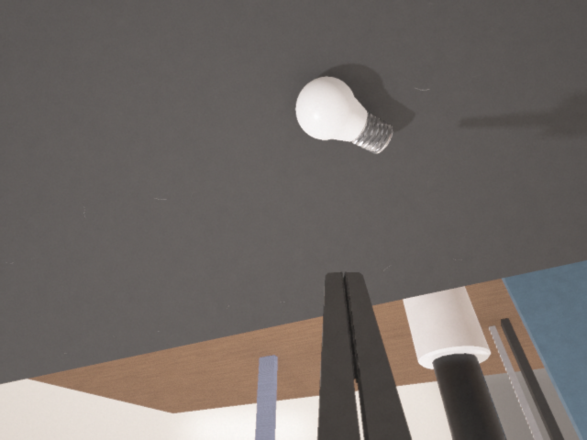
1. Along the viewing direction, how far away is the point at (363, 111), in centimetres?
15.2 centimetres.
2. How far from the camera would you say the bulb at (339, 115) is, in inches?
5.6 inches.
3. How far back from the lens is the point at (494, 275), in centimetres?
30.1 centimetres.
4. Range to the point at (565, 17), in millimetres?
138 millimetres.
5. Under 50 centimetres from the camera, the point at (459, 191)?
Yes.
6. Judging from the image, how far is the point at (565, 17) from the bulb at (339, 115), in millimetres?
104 millimetres.
